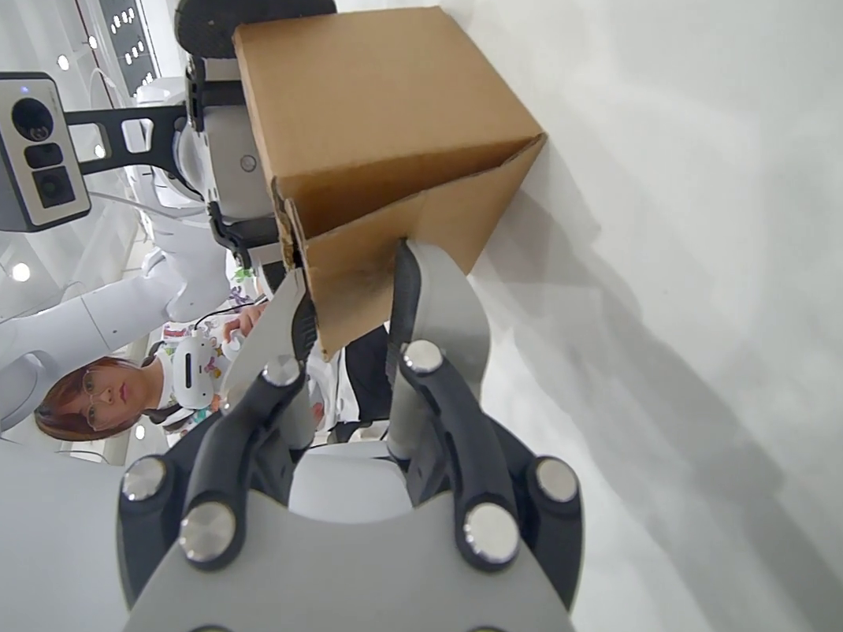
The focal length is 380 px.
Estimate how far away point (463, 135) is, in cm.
10.4
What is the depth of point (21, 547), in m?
0.271
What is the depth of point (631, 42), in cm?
7.3
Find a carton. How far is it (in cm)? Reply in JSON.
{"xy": [382, 131], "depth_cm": 10.4}
